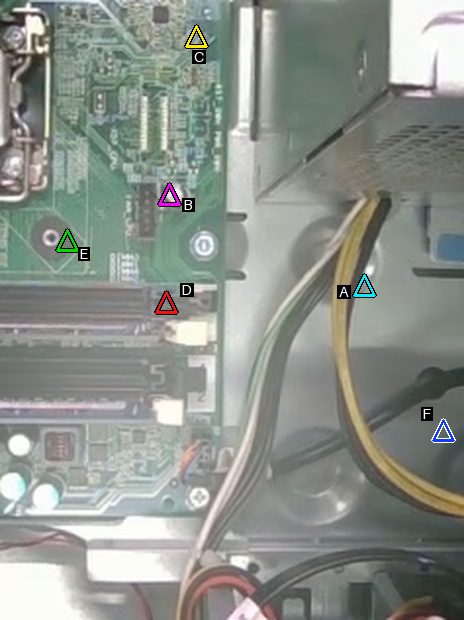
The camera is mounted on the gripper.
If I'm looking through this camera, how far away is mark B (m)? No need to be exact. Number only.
0.21

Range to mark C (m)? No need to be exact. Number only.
0.22

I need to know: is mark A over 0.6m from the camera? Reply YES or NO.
NO

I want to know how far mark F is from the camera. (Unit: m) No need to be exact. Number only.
0.24

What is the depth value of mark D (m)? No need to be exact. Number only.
0.22

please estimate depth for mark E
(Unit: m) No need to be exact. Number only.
0.22

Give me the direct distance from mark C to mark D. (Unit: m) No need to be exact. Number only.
0.08

